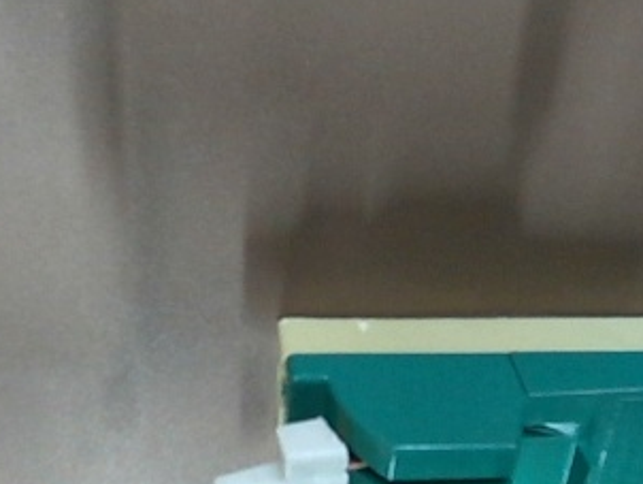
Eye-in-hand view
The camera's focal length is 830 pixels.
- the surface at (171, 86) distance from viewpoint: 17 centimeters
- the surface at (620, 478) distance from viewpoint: 19 centimeters
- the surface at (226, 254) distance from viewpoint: 19 centimeters
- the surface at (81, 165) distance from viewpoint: 18 centimeters
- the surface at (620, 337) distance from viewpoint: 20 centimeters
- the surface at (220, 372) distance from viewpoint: 21 centimeters
